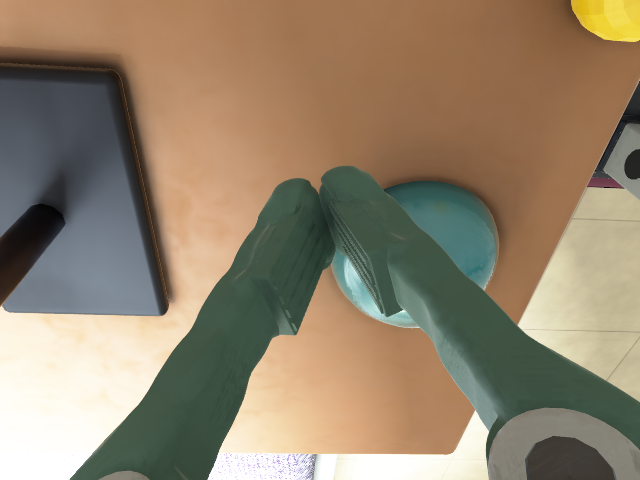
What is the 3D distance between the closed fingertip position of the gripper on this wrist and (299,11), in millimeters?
131

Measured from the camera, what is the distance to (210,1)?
209mm

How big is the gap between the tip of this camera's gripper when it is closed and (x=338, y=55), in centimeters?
12.6

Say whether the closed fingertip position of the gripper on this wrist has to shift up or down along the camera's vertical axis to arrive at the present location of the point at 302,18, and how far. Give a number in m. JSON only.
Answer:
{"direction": "up", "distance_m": 0.102}

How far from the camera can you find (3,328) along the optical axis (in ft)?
1.129

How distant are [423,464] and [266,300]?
7.772ft

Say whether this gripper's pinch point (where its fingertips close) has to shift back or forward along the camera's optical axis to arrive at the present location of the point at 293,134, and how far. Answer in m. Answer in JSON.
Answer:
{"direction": "forward", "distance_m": 0.116}

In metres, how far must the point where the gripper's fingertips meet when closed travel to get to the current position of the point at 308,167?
0.134

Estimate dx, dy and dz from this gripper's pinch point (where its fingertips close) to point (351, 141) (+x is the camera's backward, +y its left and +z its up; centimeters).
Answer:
(-11.9, -1.6, 4.9)

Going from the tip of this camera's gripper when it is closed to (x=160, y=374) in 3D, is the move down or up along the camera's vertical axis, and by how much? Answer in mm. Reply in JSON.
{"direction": "down", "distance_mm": 37}

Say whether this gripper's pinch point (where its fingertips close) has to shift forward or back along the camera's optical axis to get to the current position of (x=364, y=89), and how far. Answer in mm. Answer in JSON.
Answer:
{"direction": "forward", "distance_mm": 101}

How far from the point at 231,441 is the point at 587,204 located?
1194 millimetres

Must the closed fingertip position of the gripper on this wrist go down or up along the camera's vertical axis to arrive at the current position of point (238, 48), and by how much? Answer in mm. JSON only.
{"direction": "up", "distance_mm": 91}

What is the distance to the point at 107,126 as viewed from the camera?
9.06 inches

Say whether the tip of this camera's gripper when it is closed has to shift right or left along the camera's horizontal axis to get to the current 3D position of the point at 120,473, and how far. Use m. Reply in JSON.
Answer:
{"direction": "left", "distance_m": 0.034}

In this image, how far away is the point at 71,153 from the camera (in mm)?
239

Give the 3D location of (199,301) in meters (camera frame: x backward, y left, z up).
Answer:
(-0.331, 0.094, -0.048)

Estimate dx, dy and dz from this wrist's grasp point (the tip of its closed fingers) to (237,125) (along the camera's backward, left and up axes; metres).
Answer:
(-0.112, 0.050, 0.057)

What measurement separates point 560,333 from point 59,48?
5.685 feet

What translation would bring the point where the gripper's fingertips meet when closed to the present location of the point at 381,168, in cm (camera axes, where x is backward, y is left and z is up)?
(-13.0, -3.6, 3.5)
